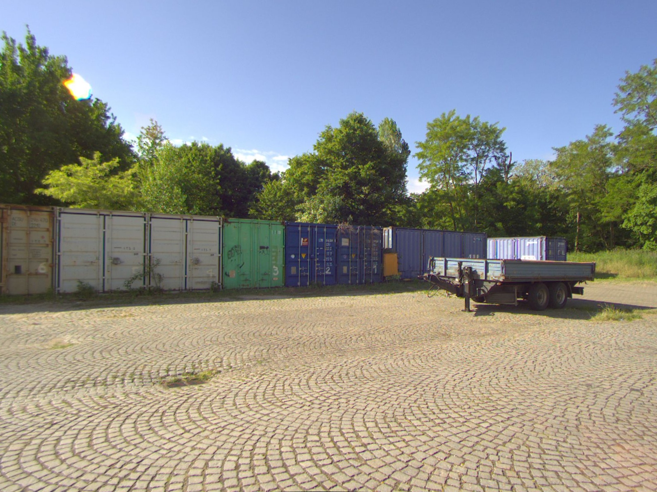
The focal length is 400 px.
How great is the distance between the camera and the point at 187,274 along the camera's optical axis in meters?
13.6

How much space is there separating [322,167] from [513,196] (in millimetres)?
20676

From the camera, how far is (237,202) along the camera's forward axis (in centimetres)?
6282

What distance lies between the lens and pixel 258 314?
924cm

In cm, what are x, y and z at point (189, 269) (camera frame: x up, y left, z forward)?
(-76, 470, 1366)

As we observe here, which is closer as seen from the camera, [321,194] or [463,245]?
[463,245]

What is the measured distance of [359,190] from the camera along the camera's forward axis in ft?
113

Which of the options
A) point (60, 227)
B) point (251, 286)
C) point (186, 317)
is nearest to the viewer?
point (186, 317)

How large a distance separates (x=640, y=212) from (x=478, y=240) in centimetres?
2038

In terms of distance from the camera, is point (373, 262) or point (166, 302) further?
point (373, 262)

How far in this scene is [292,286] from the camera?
15.1 m

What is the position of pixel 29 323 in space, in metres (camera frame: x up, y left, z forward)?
(-1.41, 5.66, 7.56)

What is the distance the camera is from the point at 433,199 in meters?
41.7

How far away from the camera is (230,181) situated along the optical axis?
204 feet

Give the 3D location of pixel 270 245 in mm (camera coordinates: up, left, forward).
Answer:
(12, 2193, 15219)

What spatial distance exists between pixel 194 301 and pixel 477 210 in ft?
118

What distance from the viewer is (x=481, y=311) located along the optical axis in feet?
34.2

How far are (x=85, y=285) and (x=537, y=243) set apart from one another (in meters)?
25.2

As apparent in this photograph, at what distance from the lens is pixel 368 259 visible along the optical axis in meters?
17.9

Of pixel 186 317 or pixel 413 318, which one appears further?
pixel 413 318

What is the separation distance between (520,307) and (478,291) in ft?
3.82

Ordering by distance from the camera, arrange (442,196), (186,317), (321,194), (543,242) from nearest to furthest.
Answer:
(186,317) < (543,242) < (321,194) < (442,196)

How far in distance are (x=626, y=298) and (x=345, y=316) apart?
10631 mm
